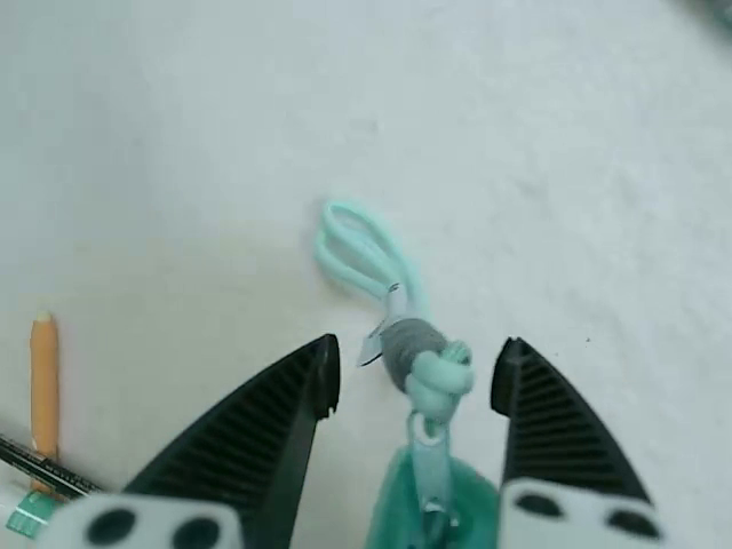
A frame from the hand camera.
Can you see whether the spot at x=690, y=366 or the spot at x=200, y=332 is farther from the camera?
The spot at x=200, y=332
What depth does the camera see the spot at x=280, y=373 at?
11.0 cm
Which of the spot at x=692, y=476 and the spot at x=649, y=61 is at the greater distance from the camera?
The spot at x=692, y=476
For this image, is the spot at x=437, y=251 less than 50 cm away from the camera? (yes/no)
Yes
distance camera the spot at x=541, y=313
21.6 cm
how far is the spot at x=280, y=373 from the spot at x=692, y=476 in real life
20.0 cm
